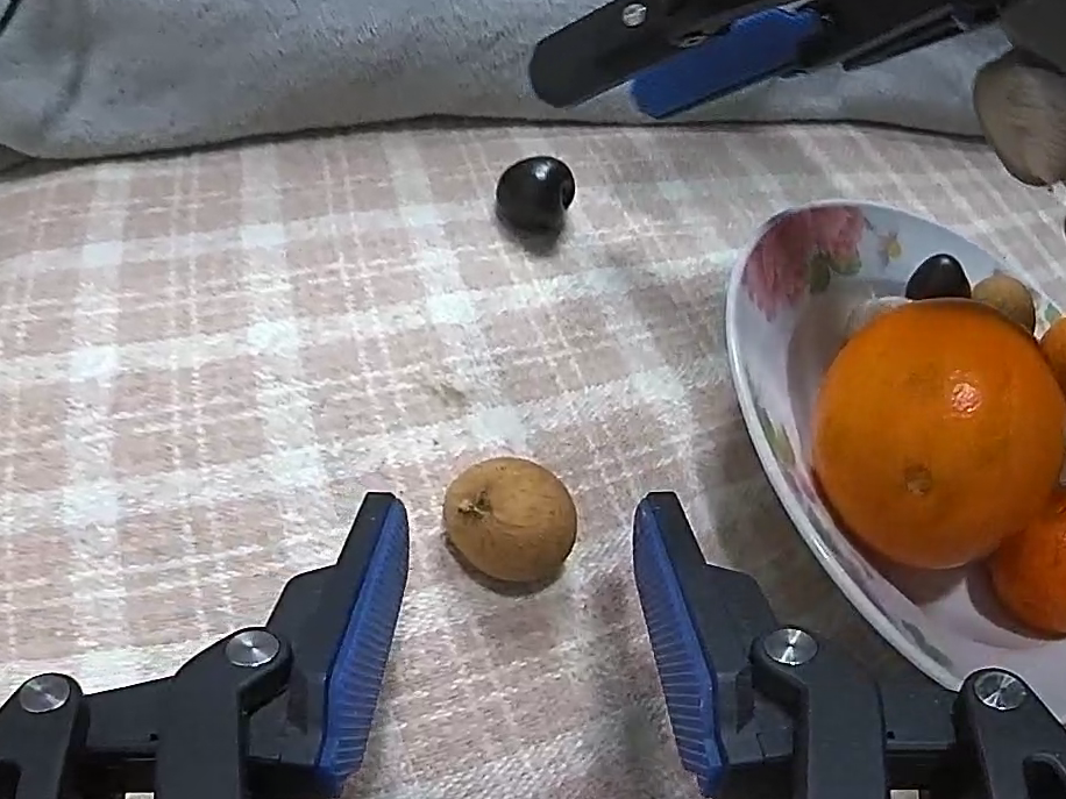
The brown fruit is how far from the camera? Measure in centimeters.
roughly 13.5 centimetres
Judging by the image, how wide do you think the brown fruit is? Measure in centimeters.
roughly 2.7 centimetres
